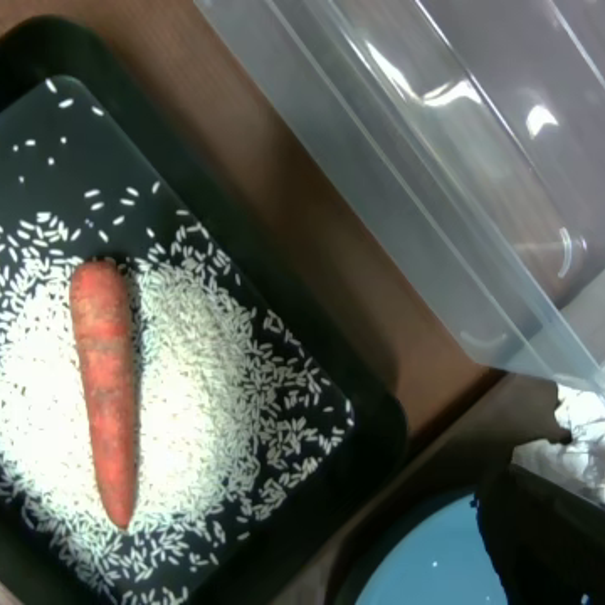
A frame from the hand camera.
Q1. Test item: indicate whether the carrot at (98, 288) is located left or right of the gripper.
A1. left

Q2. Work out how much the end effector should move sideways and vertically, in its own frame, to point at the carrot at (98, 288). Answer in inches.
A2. 2.3 left, 1.3 down

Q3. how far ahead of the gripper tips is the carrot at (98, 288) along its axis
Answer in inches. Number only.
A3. 6.3

